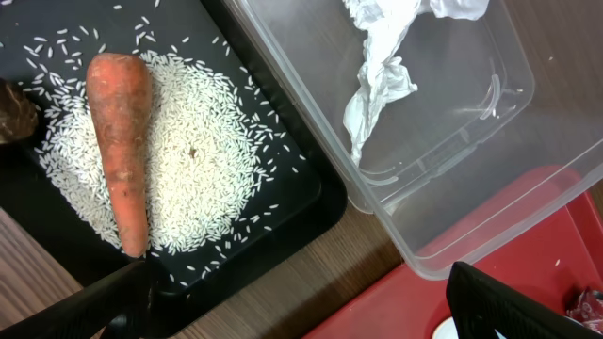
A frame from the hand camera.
how much to nudge the hand left or right for the carrot @ (118, 78)
Use inches. Answer: 4.4 inches left.
Find the gripper displacement, left-right and up-down in the camera view, that aligns it with the red serving tray @ (399, 310). Use inches. Answer: 3.7 inches right and 7.0 inches down.
to reach the white tissue @ (383, 17) the gripper should move how much each direction in its frame
Use inches. Answer: 2.2 inches right, 2.9 inches up and 6.2 inches forward.
Looking at the image, is the black tray @ (32, 201) situated on the gripper's left or right? Answer: Left.
How much reach is still needed along the approach axis to get level with the red serving tray @ (399, 310), in inches? Answer: About 5.3 inches.
How far should the fingers shift up or down, in the wrist frame, to be in line with the carrot @ (118, 78), in inches? Answer: 1.6 inches up.
